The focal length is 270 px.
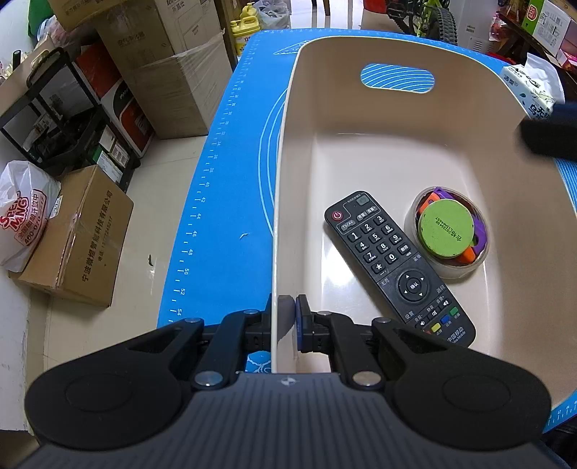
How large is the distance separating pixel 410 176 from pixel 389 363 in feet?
0.763

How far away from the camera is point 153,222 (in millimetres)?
812

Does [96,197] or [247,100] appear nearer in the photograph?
[247,100]

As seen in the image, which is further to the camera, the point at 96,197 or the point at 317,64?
the point at 96,197

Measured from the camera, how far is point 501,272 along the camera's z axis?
0.190 metres

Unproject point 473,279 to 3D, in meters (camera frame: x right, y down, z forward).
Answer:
(0.169, 0.040, 0.203)

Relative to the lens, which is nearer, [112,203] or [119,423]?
[119,423]

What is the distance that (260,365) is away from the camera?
0.639ft

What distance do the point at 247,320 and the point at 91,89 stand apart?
950mm

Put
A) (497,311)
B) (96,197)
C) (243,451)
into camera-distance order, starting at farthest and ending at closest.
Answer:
(96,197) → (497,311) → (243,451)

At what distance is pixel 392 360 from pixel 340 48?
0.249 metres

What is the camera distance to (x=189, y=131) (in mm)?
933

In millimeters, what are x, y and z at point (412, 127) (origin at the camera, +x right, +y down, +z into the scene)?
(141, -124, 267)

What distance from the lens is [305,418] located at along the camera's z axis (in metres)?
0.046

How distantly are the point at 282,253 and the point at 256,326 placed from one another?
0.113 feet

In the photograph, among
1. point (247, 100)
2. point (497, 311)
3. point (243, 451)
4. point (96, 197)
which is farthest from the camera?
point (96, 197)

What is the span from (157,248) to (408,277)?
77.1cm

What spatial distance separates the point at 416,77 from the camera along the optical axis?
33.7cm

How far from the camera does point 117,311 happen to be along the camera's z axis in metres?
0.687

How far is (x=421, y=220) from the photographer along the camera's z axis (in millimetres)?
199

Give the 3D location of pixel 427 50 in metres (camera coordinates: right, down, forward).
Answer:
(0.133, -0.179, 0.188)

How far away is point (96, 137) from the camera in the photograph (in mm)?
700

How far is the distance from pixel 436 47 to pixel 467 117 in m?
0.085
